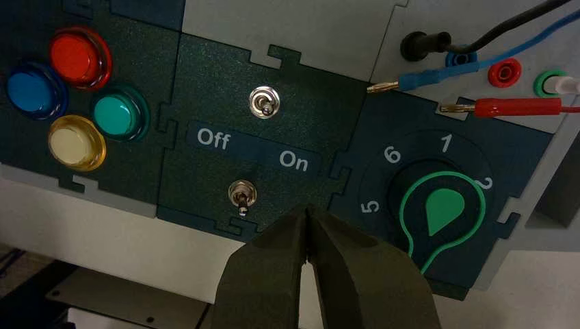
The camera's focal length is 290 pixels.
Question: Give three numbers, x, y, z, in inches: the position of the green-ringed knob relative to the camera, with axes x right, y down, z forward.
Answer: [3.0, 0.8, 5.5]

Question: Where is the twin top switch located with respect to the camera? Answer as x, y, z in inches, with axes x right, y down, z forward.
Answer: [-0.5, -1.3, 6.0]

